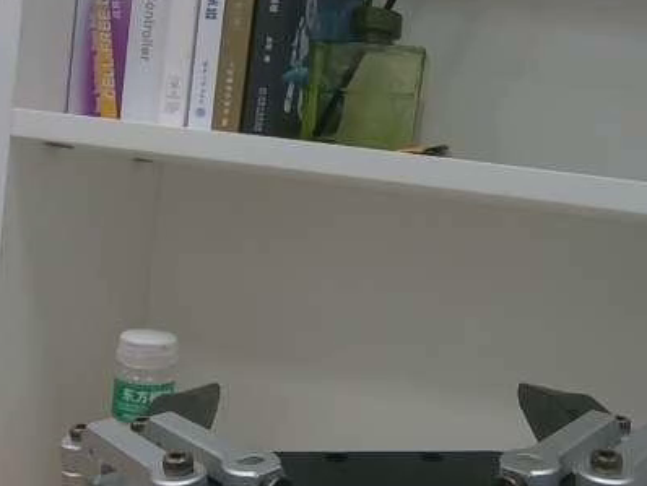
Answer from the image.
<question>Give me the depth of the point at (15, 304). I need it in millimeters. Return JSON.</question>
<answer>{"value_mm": 447}</answer>
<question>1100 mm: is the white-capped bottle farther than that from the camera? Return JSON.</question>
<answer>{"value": false}</answer>
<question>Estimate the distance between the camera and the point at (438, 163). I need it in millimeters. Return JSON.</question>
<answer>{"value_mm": 373}</answer>
